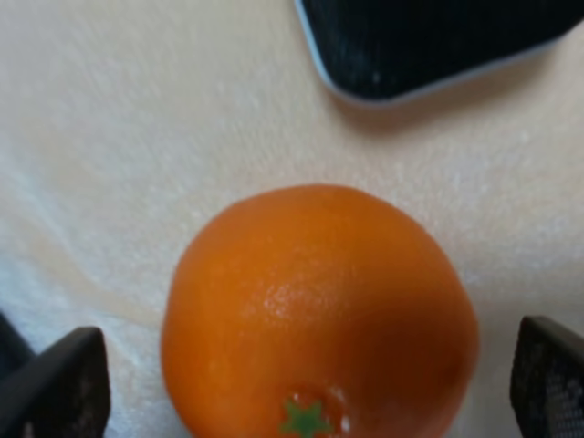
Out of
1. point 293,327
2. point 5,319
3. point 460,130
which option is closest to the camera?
point 293,327

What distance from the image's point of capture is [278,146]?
14.9 cm

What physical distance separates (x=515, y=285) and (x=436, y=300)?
0.04m

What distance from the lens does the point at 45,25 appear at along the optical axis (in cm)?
14.7

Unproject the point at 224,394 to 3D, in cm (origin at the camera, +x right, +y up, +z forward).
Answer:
(-1.4, -3.5, 11.2)

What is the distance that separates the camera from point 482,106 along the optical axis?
13.8 centimetres

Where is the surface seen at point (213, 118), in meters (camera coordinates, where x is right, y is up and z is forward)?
(-0.022, 0.027, 0.149)

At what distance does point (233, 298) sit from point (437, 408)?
0.05 metres

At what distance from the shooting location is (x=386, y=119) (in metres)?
0.14

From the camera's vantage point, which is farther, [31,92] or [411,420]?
[31,92]

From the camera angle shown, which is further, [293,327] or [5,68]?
[5,68]

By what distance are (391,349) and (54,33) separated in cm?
11.7

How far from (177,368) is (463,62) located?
0.09 m

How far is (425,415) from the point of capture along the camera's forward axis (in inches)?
4.56

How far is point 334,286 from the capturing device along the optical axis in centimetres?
11.3

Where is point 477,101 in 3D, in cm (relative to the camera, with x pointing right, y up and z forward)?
(4.5, 2.9, 13.7)

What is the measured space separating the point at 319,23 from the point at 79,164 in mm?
81

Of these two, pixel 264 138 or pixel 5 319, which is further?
pixel 5 319

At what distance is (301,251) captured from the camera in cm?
11.6

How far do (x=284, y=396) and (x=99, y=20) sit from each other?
10.5 cm

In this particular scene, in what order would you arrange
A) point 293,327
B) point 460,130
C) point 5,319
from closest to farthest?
point 293,327 → point 460,130 → point 5,319

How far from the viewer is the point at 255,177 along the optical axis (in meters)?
0.15

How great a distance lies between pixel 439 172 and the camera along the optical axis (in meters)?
0.14
